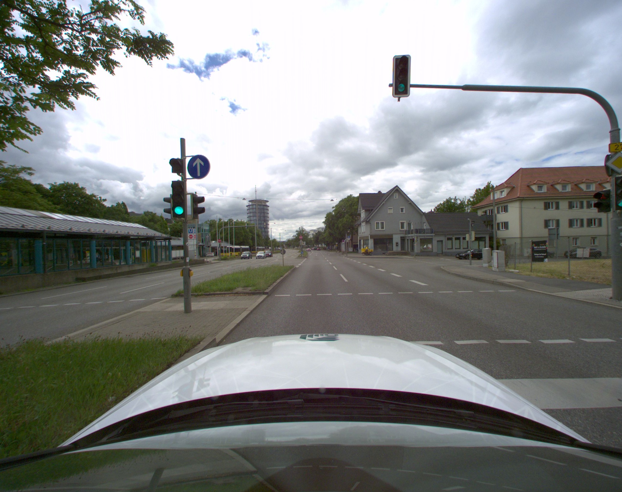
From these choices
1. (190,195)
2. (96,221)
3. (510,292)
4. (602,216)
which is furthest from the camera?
(602,216)

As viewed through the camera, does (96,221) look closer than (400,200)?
Yes

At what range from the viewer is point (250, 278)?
9938mm

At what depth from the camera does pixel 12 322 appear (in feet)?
19.9

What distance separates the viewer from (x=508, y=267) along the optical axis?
14.6 metres

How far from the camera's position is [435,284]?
9.66 metres

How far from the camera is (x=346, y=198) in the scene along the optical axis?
2417 inches

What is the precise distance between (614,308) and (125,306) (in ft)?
41.8

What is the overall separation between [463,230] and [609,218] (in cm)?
2325

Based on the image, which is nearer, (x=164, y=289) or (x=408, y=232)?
(x=164, y=289)

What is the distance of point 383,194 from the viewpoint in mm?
46426

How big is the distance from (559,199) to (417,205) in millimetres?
21367

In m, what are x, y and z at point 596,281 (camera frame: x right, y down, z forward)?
(10.30, 1.26, 8.26)

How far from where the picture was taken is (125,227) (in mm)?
23339

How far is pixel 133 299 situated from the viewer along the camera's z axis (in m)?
8.28

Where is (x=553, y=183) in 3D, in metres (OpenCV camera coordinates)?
(40.18, -10.24, 38.06)

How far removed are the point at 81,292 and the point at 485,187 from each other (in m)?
64.6

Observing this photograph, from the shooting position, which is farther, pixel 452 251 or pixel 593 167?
pixel 593 167

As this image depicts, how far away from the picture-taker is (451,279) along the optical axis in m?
10.9

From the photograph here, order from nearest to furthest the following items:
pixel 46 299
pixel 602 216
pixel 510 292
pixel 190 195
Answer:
pixel 190 195
pixel 510 292
pixel 46 299
pixel 602 216

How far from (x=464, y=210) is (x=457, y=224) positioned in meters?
10.6

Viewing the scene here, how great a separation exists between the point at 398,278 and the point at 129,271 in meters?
20.2

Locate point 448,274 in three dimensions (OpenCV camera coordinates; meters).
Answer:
(7.63, 1.56, 12.89)
